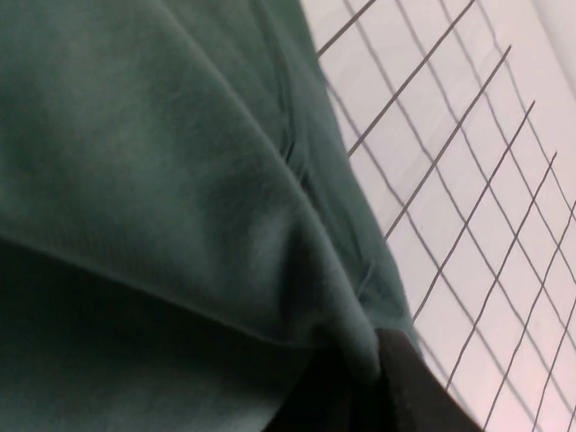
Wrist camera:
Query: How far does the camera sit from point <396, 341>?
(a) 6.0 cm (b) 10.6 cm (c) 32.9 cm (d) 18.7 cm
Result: (b) 10.6 cm
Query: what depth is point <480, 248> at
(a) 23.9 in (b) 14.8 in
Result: (b) 14.8 in
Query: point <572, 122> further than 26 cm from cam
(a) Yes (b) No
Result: (a) Yes
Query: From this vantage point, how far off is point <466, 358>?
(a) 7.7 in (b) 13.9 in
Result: (b) 13.9 in
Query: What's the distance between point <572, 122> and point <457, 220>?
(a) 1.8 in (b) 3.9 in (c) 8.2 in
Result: (c) 8.2 in
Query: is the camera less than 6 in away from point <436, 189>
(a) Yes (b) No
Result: (b) No
